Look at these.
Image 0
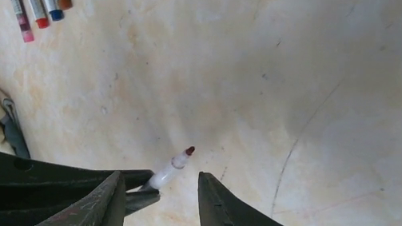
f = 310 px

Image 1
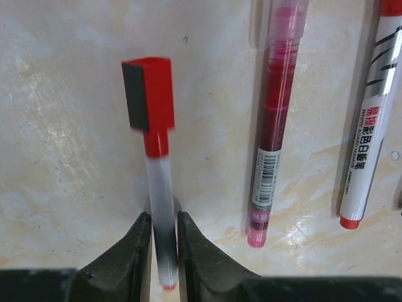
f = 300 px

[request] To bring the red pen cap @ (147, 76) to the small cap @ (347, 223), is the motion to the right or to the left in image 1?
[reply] right
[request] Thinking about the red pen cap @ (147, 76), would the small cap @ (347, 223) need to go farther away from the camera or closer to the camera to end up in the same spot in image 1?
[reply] closer
